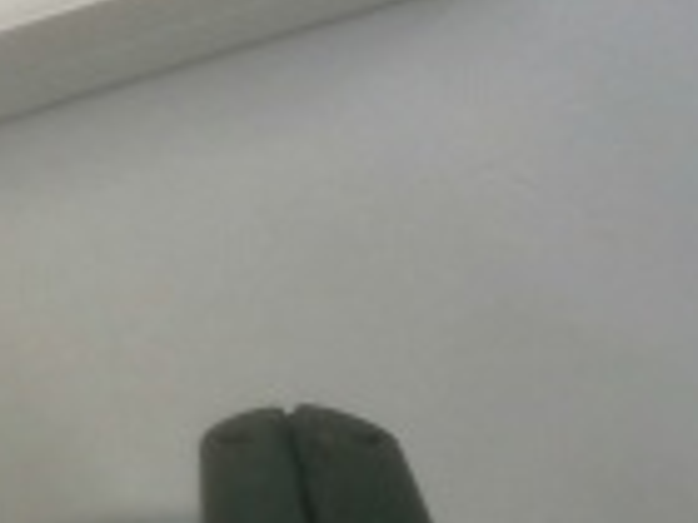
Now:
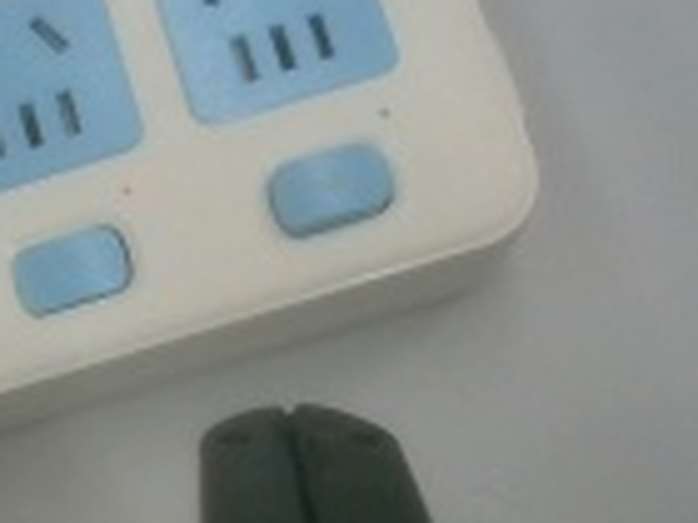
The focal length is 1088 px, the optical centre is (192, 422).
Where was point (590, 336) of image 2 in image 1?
[601, 21]
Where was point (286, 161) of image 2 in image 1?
out of view
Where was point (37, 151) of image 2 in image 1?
out of view
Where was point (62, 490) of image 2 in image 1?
[72, 175]
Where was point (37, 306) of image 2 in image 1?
out of view
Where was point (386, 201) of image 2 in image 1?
out of view
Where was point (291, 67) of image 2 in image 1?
out of view
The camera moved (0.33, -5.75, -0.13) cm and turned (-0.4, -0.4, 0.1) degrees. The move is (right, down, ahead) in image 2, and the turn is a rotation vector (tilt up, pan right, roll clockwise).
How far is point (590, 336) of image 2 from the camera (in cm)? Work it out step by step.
Match in image 1: (601, 21)
Lens distortion: small
With the camera's turn undone = (601, 21) rotated by (0.4, 0.4, -0.1) degrees = (610, 11)
Shift in y = 11 − 336 = -325 px
Pixels from centre = 11 − 422 = -411 px
Depth = (focal length × move down − pixels from centre × move ahead) ÷ shift = (1088 × (-5.75) − (-411) × (-0.13)) ÷ (-325) = (-6256 − 53.43) ÷ (-325) = -6309.43 ÷ (-325) = 19.4 cm
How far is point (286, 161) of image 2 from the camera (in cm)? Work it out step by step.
Match in image 1: out of view, so can't triangulate
Depth by eye ≈ 16.8 cm
